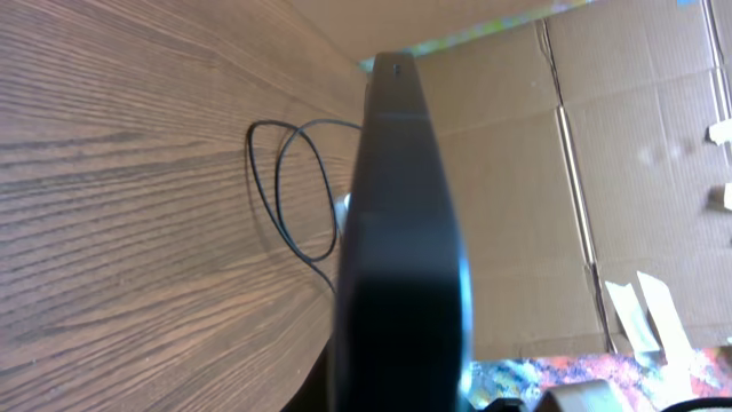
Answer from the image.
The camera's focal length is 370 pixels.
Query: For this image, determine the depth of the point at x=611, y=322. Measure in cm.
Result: 87
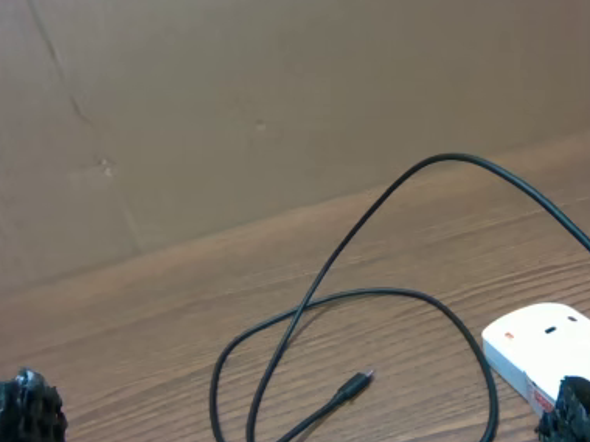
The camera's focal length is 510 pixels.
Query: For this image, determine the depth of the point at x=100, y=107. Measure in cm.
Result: 58
